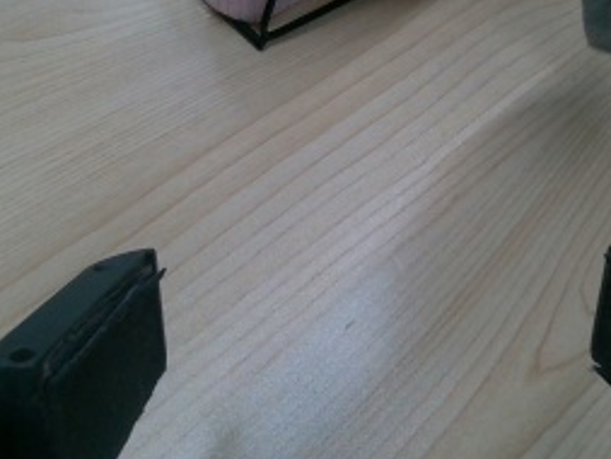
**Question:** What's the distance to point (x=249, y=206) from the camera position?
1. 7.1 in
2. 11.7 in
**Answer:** 1.

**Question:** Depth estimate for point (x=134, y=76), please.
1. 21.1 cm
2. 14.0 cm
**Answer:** 1.

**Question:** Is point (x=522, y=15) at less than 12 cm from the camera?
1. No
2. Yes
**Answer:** 1.

